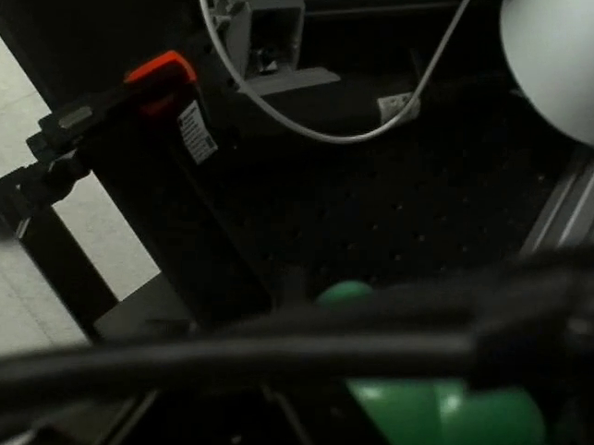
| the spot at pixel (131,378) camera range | 11.6 centimetres |
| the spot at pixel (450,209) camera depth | 49.0 centimetres |
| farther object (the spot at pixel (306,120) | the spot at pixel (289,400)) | the spot at pixel (306,120) |
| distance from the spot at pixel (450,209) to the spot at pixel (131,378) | 40.1 centimetres |
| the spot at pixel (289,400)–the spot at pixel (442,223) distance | 40.0 centimetres |
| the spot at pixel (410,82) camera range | 47.7 centimetres |
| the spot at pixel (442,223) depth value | 48.4 centimetres |
